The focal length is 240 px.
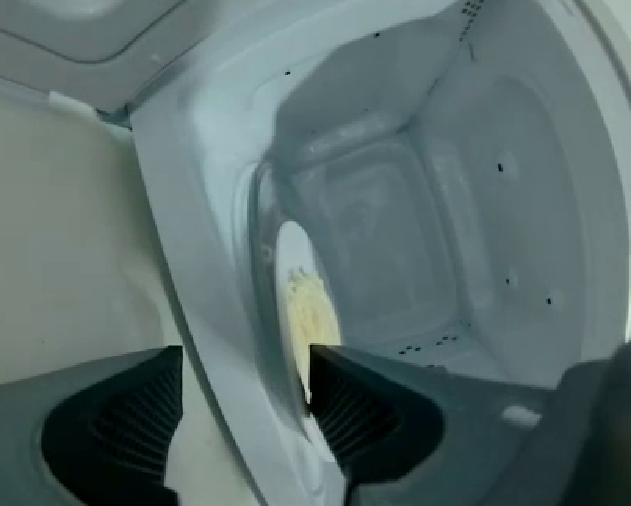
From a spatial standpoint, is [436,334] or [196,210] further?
[436,334]

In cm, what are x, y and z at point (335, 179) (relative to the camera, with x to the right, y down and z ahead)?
(3.1, -10.4, 33.3)

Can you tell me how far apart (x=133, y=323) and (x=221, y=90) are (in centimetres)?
12.5

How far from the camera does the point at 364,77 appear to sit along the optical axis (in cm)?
16.6

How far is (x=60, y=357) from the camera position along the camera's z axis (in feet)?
0.17

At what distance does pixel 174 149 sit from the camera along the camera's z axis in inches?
3.52

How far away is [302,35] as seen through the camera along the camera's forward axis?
3.18 inches

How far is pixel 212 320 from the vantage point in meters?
0.10

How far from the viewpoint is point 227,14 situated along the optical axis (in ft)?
0.20

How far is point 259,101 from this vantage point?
13.6 centimetres

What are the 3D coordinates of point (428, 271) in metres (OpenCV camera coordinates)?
(0.159, 0.027, 0.334)

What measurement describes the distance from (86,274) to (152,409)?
2.46 inches

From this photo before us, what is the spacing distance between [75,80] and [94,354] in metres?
0.12

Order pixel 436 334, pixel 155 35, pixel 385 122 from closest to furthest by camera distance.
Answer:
pixel 155 35 < pixel 385 122 < pixel 436 334

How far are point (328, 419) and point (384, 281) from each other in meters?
0.27

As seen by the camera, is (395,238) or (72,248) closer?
(72,248)

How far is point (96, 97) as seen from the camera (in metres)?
0.06

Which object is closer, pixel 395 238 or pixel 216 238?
pixel 216 238

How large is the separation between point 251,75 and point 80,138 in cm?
9.4

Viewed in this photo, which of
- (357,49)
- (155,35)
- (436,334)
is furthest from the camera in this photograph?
(436,334)

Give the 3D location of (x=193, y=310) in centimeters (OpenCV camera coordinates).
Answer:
(-5.6, 2.9, 10.0)

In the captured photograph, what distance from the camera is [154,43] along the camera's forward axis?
0.181 ft

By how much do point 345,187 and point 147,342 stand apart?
304mm
